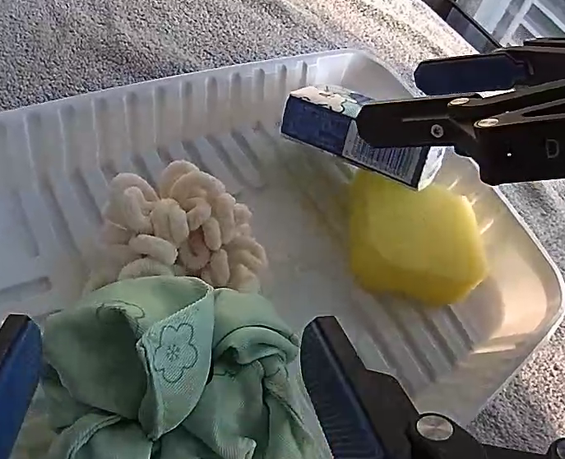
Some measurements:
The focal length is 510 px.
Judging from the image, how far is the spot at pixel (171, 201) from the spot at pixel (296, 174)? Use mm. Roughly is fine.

About 101 mm.

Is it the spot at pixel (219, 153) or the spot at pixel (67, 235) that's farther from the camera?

The spot at pixel (219, 153).

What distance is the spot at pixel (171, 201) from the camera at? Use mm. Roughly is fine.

About 173 mm.

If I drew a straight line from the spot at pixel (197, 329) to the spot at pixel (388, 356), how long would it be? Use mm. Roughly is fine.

About 121 mm.

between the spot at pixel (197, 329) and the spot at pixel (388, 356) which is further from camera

The spot at pixel (388, 356).

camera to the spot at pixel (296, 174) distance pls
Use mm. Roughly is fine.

About 262 mm.

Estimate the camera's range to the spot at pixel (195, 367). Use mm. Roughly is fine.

About 123 mm.

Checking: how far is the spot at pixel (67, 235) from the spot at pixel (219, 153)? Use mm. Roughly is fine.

About 90 mm.

